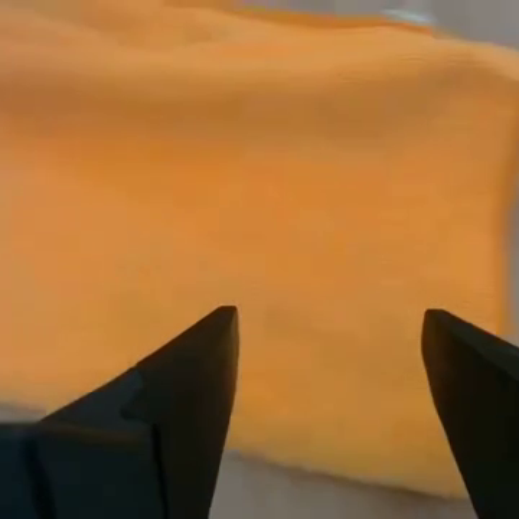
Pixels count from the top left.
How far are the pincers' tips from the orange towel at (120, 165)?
5 in
